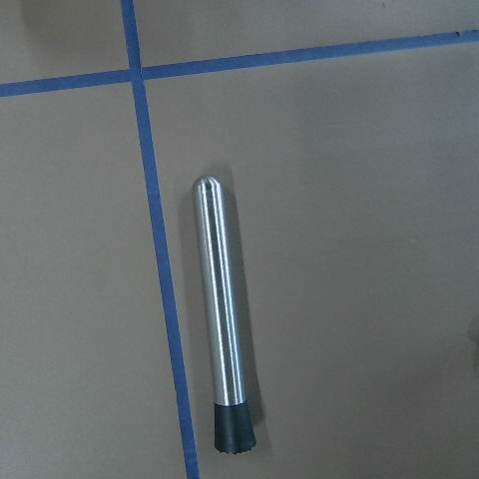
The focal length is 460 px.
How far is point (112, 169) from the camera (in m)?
0.363
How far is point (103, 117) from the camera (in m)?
0.362
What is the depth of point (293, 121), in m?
0.371
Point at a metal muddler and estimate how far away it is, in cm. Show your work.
Location: (233, 421)
Opposite edges: (212, 177), (235, 452)
Apparent span = √((235 − 212)² + (452 − 177)²) = 276 px
Actual span ≈ 20.9 cm
Distance from the camera = focal length × actual span ÷ apparent span = 460 × 20.9 ÷ 276 = 34.8 cm
